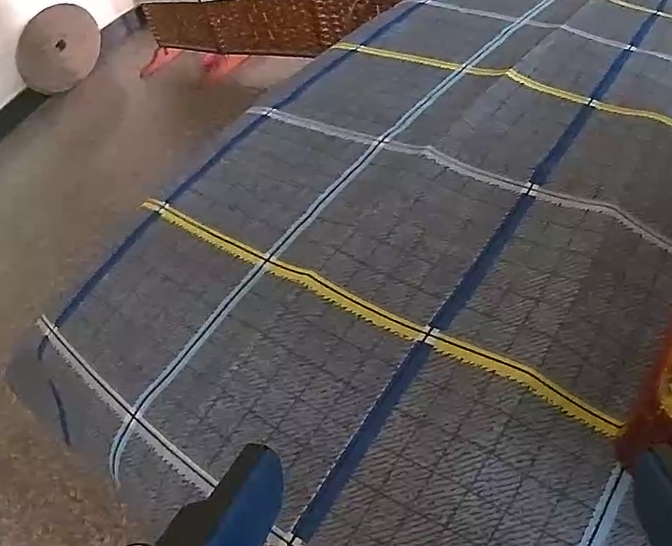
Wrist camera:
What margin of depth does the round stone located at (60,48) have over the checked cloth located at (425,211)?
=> Estimated 75 in.
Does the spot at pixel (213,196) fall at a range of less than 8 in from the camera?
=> nope
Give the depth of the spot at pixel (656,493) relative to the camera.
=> 3 in from the camera.
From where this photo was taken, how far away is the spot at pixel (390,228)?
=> I'd estimate 11 in.
